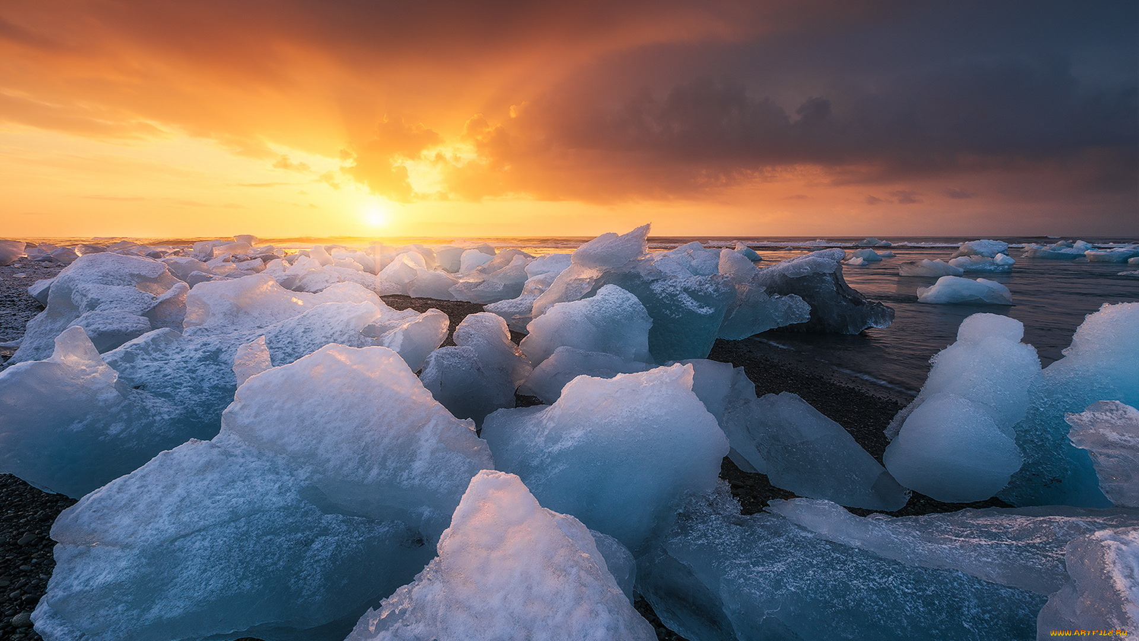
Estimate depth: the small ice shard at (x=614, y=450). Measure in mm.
approximately 1555 millimetres
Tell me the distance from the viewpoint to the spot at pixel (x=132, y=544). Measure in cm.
approximately 125.9 centimetres
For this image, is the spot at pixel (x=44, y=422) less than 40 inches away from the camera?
no
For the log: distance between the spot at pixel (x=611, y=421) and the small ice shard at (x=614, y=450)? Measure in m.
approximately 0.078 metres
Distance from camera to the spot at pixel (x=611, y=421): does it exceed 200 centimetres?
no
